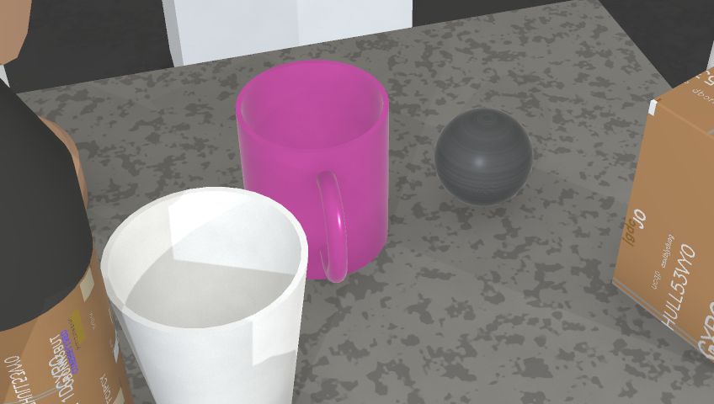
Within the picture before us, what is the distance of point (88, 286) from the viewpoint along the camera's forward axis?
39.6cm

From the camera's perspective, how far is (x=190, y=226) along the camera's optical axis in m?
0.498

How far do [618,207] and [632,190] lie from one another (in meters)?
0.095

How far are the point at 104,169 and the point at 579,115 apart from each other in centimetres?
30.6

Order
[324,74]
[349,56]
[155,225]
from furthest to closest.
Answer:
[349,56]
[324,74]
[155,225]

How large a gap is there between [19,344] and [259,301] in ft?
0.522

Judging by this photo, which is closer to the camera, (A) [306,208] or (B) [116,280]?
(B) [116,280]

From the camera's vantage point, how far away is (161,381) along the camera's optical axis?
0.464m

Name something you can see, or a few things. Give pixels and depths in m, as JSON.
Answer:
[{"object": "cup", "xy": [210, 284], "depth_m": 0.519}]

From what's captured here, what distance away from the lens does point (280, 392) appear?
48.9 cm

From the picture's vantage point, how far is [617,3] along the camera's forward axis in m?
2.003

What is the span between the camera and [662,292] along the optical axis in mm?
556

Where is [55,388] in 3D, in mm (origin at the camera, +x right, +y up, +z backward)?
(-113, -70, -401)

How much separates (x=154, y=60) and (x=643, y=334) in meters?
1.454

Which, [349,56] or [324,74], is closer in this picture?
[324,74]

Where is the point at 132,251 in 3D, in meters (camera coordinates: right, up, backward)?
(-0.100, -0.022, -0.480)

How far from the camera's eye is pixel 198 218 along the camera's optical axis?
0.496 m

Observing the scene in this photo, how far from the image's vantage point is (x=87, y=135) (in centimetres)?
69.1
